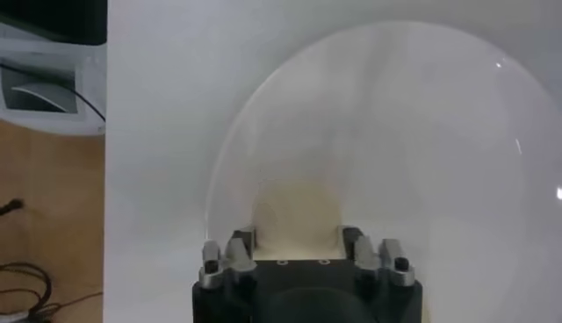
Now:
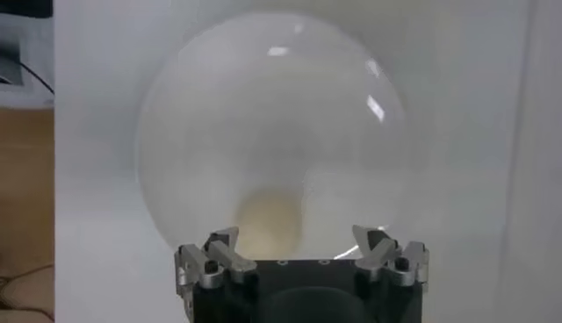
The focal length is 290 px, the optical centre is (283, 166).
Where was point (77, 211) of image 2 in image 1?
[131, 295]
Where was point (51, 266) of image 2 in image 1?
[101, 291]
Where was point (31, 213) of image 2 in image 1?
[82, 239]
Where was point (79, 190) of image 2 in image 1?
[133, 267]
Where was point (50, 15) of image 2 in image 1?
[104, 42]
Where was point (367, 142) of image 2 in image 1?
[516, 194]
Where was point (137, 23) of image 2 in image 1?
[207, 45]
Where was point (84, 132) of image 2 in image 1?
[140, 192]
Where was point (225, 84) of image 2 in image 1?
[322, 122]
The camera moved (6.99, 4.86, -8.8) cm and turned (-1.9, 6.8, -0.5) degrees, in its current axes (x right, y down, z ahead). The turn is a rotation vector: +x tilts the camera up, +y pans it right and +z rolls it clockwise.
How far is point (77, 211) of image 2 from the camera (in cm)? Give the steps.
Same point in image 1: (131, 295)
Lens distortion: small
Without the rotation = (131, 295) rotated by (1.9, -6.8, 0.5) degrees = (86, 291)
Disparity in y = 291 − 211 = 80 px
Pixels from centre = 291 − 166 = 125 px
Depth = (focal length × move down − pixels from centre × move ahead) / disparity = (290 × 4.86 − 125 × (-8.8)) / 80 = (1409.4 − (-1100)) / 80 = 2509.4 / 80 = 31.4 cm
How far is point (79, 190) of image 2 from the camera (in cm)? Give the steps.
Same point in image 1: (133, 267)
Lens distortion: small
Without the rotation = (133, 267) rotated by (1.9, -6.8, 0.5) degrees = (87, 262)
Disparity in y = 262 − 190 = 72 px
Pixels from centre = 262 − 166 = 96 px
Depth = (focal length × move down − pixels from centre × move ahead) / disparity = (290 × 4.86 − 96 × (-8.8)) / 72 = (1409.4 − (-844.8)) / 72 = 2254.2 / 72 = 31.3 cm
